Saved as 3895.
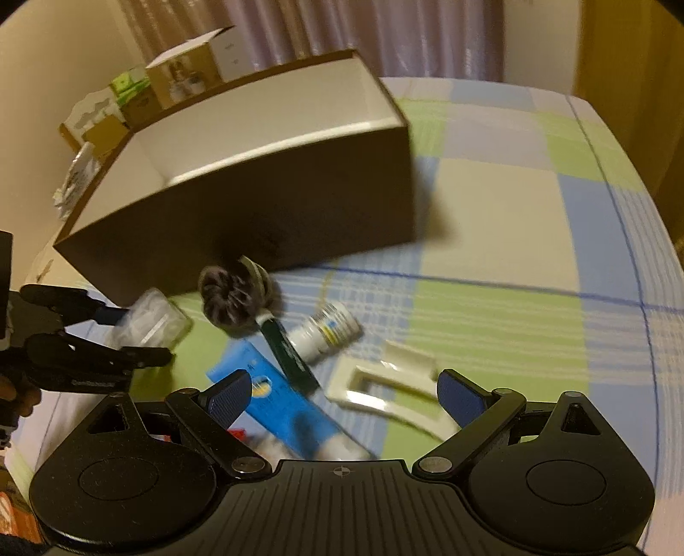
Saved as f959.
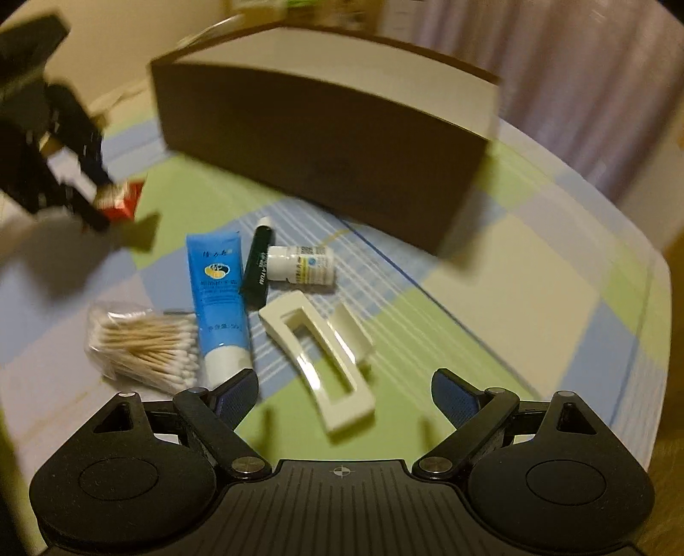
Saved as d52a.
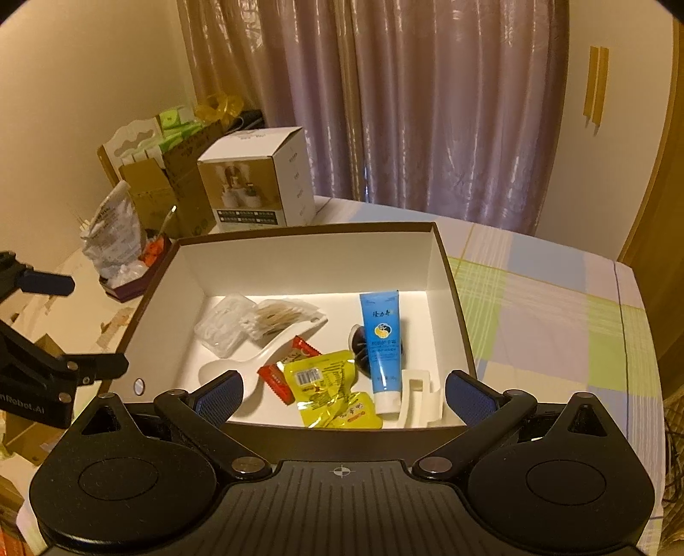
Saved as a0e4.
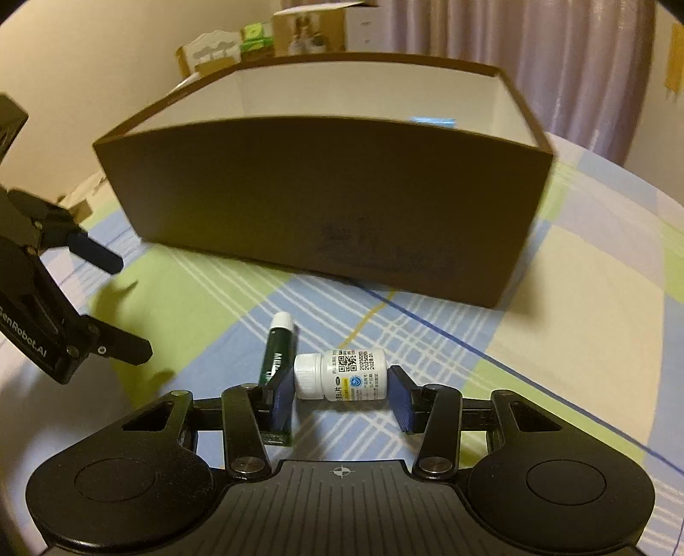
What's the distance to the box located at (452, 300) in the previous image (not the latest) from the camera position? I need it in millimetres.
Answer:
287 mm.
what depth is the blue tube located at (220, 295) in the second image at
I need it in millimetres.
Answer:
193 mm.
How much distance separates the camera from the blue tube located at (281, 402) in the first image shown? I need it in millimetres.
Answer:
199 mm.
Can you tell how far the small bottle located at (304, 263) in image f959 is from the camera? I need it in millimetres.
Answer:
215 mm.
